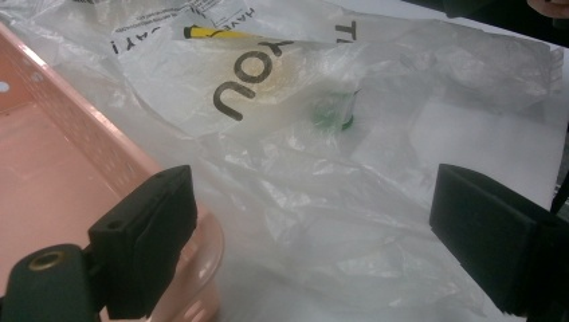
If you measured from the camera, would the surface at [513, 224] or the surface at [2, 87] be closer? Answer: surface at [513, 224]
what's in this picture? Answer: a gripper's dark fingers reach over a crinkled, see-through plastic bag with printed lettering, next to a pinkish plastic basket on the left.
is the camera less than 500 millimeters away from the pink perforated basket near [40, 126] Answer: yep
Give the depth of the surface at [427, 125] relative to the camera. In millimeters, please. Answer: 277
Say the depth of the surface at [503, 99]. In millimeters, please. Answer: 308
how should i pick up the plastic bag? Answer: pinch a loose fold and lift gently
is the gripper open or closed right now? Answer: it's wide open
